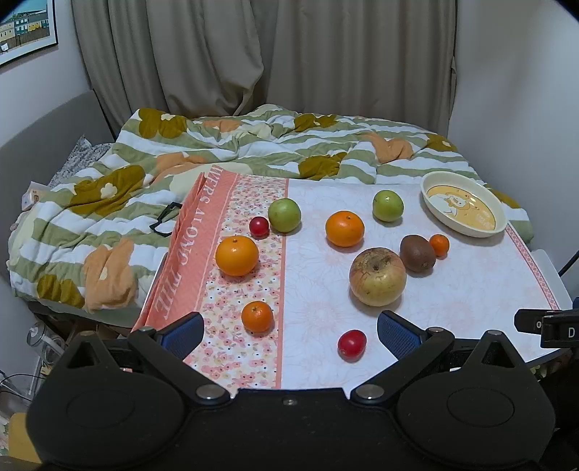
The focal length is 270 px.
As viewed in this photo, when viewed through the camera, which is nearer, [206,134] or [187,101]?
[206,134]

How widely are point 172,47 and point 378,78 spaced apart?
3.815ft

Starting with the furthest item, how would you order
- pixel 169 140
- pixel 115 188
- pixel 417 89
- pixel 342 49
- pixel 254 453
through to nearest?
1. pixel 417 89
2. pixel 342 49
3. pixel 169 140
4. pixel 115 188
5. pixel 254 453

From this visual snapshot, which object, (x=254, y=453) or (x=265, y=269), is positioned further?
(x=265, y=269)

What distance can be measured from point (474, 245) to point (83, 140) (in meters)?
1.723

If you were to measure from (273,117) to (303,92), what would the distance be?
339 millimetres

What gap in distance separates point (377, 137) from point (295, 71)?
0.669 metres

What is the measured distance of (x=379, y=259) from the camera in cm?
31.6

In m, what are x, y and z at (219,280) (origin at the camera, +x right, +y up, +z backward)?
(-0.100, -0.040, -0.374)

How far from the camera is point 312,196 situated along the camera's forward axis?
1.662 ft

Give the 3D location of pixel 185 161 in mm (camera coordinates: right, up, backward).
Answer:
(-404, 353, -951)

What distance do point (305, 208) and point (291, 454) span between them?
17.92 inches

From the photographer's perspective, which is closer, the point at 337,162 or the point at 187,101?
the point at 337,162

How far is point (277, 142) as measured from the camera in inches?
43.51

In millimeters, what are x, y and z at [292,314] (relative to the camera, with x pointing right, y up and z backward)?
(2, -78, -334)

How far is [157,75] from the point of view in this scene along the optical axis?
1.159 meters

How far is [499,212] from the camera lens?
1.440 feet

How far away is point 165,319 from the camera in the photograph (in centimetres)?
31.4

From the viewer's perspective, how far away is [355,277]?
315 mm

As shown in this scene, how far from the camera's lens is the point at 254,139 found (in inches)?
40.15

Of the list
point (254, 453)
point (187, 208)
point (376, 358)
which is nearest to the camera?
point (254, 453)

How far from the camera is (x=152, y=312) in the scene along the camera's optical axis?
295mm

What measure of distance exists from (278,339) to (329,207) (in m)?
0.266
